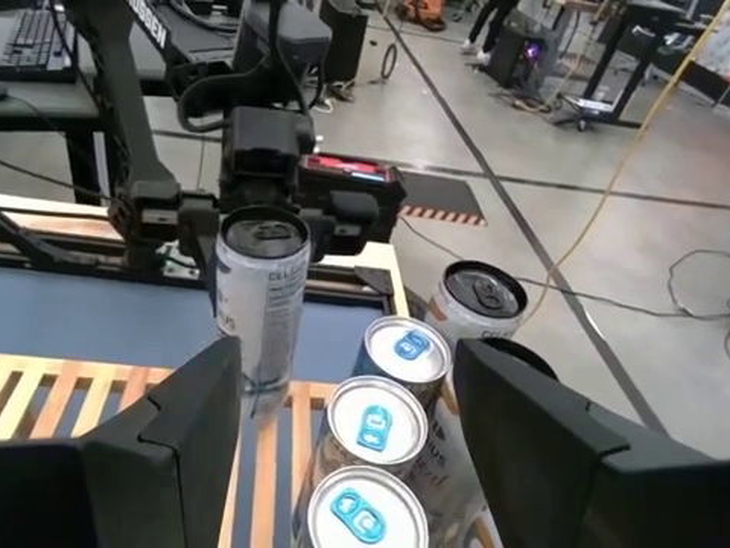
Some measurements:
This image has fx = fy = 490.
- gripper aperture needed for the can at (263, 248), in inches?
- 2.2 in
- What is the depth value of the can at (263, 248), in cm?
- 29.6 cm
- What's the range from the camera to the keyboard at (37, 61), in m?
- 1.042 m
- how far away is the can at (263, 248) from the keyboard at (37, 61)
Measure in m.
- 1.035 m
